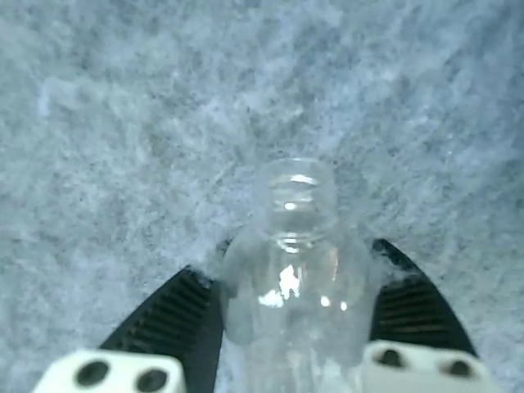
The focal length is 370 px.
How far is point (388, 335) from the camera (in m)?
0.085
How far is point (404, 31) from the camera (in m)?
0.087
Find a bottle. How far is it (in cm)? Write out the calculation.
Location: (297, 317)
Edges: (223, 275), (367, 275)
Span in the image = 367 − 223 = 144 px
Actual span ≈ 4.2 cm
Depth = focal length × actual span / span in the image = 370 × 4.2 / 144 = 10.8 cm
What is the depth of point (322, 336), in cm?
10.5
